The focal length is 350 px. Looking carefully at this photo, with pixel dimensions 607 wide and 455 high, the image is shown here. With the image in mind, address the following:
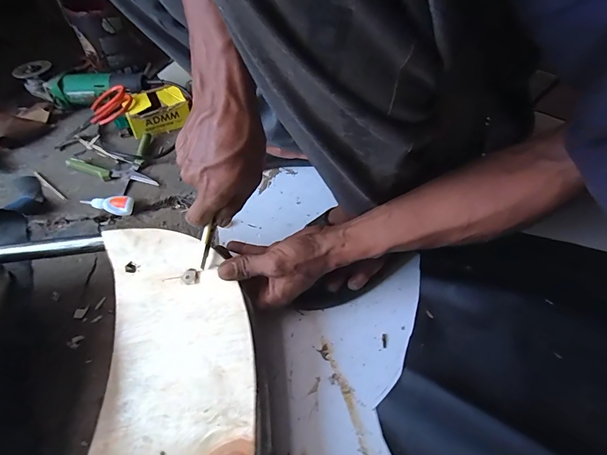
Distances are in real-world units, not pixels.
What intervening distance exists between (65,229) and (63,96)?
0.366 metres

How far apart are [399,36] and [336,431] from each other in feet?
1.085

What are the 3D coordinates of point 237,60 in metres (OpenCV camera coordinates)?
(-0.055, -0.139, 0.294)

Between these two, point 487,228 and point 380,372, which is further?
point 380,372

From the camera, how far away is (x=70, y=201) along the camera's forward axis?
22.63 inches

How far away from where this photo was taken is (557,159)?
0.298m

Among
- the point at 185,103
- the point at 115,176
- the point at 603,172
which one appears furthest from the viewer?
the point at 185,103

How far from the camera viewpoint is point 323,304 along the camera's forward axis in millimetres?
428

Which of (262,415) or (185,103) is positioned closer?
(262,415)

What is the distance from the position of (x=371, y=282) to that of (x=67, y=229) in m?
0.463

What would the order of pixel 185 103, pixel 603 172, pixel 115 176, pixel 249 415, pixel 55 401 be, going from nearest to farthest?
1. pixel 603 172
2. pixel 249 415
3. pixel 55 401
4. pixel 115 176
5. pixel 185 103

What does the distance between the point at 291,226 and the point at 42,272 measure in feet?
1.142

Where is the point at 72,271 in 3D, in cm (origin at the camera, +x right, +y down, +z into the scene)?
(-31.9, 6.0, 48.8)

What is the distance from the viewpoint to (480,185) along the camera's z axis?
12.75 inches

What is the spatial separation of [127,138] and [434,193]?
0.609 metres

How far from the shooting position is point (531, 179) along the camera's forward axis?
0.305 meters

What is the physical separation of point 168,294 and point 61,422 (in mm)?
156

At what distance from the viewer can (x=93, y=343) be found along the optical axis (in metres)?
0.417

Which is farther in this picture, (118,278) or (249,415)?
(118,278)

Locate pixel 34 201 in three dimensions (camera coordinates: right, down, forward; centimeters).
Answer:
(-42.5, -4.2, 55.9)

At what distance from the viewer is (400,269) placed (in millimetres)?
451

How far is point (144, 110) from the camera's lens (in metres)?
0.671

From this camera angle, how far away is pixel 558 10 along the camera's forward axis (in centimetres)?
18.3
